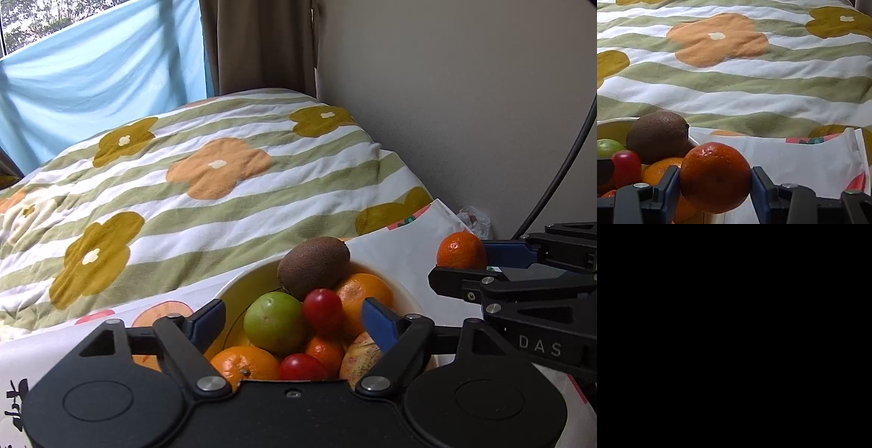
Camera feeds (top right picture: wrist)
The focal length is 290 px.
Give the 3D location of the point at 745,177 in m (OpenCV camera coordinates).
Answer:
(0.005, 0.030, 0.132)

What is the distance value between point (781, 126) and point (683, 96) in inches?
8.93

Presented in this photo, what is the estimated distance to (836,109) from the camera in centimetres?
59.4

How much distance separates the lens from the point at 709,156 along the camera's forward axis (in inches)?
5.17

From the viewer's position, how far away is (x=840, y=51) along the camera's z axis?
0.715 m

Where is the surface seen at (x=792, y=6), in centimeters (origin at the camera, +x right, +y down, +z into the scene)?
(20.2, -36.2, 93.7)

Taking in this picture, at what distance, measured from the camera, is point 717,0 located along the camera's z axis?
3.118 ft

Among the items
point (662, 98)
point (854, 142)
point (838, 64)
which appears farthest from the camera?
point (838, 64)

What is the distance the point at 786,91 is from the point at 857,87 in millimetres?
168

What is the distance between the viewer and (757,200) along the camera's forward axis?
0.114m

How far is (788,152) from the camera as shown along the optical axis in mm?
306

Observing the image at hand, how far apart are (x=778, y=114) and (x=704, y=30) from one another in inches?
15.26

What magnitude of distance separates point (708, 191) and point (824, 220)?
58mm

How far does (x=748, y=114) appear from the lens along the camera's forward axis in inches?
23.15

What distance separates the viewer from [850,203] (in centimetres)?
8.5

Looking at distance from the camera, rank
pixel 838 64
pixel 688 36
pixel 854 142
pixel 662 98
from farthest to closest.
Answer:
1. pixel 688 36
2. pixel 838 64
3. pixel 662 98
4. pixel 854 142

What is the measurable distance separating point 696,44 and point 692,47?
0.80 inches

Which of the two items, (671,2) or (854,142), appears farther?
(671,2)

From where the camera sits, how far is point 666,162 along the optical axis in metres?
0.239

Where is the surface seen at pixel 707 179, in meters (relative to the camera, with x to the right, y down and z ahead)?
(-0.012, 0.030, 0.128)

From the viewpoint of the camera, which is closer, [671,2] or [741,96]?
[741,96]

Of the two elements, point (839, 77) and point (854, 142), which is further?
point (839, 77)

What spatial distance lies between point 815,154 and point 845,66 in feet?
1.444
